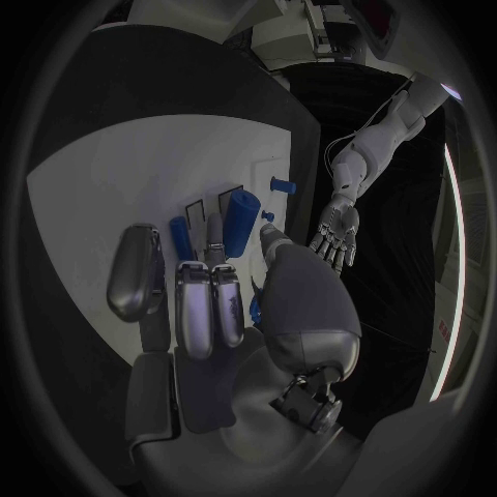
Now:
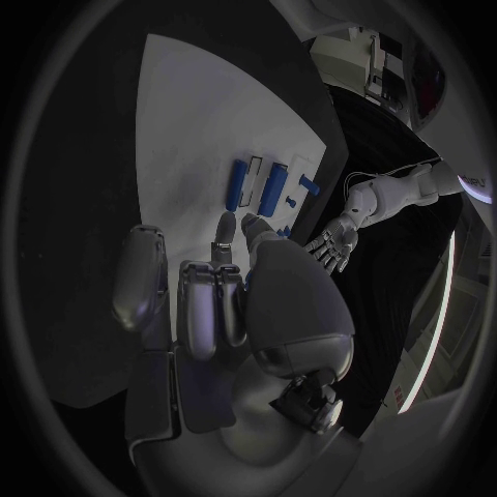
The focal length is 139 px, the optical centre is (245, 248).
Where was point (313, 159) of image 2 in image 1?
[279, 154]
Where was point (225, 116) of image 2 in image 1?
[133, 186]
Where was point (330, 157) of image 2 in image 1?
[301, 140]
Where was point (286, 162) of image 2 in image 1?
[240, 180]
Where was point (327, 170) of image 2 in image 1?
[302, 154]
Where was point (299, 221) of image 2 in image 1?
[289, 223]
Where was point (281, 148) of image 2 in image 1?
[229, 168]
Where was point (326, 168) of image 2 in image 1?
[300, 153]
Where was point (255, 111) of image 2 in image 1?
[171, 152]
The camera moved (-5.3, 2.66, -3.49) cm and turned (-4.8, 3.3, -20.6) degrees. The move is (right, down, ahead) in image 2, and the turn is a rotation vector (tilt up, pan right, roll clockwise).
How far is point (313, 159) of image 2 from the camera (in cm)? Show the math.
Match in image 1: (279, 154)
Lens distortion: too large to triangulate
Depth by eye ≈ 28.3 cm
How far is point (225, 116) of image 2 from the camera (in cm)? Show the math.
Match in image 1: (133, 186)
Lens distortion: too large to triangulate
Depth by eye ≈ 11.1 cm
